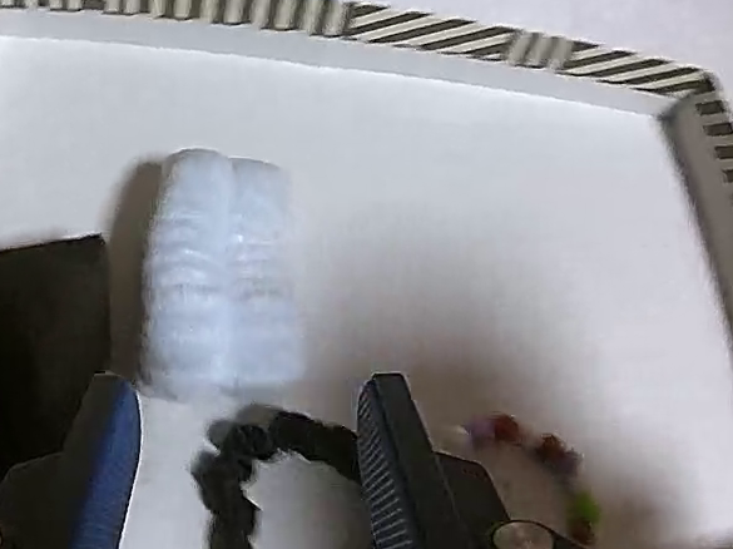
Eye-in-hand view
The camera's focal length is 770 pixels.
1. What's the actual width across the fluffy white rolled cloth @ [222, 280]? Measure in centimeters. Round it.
Approx. 5 centimeters.
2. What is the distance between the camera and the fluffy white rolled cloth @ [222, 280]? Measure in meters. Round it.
Approx. 0.22 meters.
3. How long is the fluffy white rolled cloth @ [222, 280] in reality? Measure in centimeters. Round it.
Approx. 8 centimeters.
